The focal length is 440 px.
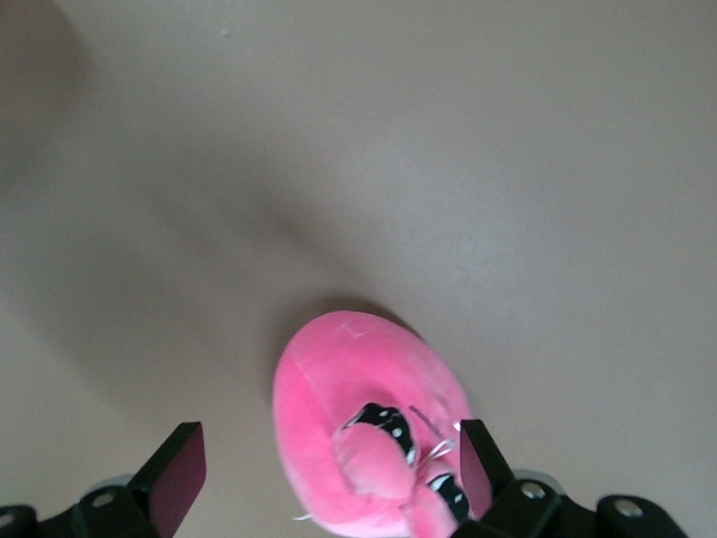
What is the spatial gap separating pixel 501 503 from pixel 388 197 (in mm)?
314

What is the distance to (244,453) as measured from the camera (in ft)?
1.42

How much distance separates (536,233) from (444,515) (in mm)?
251

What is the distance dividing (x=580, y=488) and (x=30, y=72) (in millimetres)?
647

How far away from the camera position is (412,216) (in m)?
0.39

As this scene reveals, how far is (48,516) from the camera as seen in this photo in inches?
17.81

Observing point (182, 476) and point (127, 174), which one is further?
point (127, 174)

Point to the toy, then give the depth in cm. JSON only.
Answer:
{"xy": [359, 414], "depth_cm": 26.2}

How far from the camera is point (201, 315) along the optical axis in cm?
41.3

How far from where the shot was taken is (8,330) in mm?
423

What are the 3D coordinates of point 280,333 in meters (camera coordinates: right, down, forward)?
(-0.077, 0.060, 0.413)

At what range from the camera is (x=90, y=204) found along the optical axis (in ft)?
1.31

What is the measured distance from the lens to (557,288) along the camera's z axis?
0.40 m

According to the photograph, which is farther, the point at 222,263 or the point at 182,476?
the point at 222,263

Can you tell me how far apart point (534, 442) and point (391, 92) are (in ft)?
1.16

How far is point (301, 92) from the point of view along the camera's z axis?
1.243ft

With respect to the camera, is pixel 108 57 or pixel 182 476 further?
pixel 108 57

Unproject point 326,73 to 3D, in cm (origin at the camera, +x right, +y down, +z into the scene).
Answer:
(-3.0, -17.2, 37.6)
